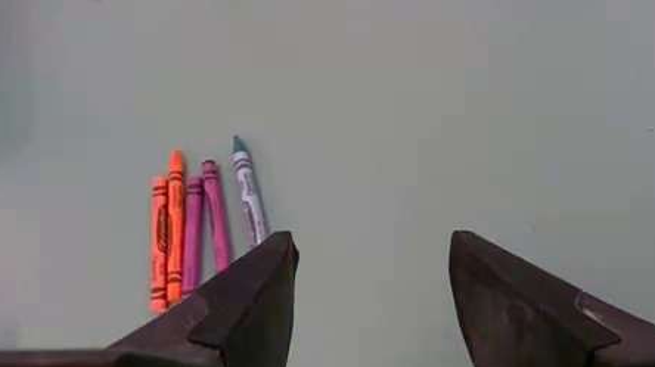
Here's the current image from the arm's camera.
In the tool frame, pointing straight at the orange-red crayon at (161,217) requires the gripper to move down.
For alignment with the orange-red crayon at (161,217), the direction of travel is left.
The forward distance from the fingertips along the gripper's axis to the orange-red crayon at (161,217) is 15 cm.
